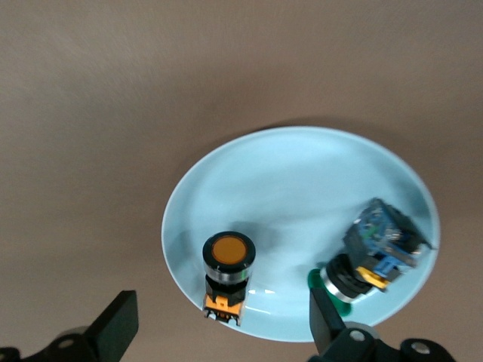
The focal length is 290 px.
Q: Before grasping the pale blue plate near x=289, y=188, does the gripper need to go left? Yes or no?
A: No
Q: Say whether I should move up or down, in my camera's view, to point at the pale blue plate.
A: up
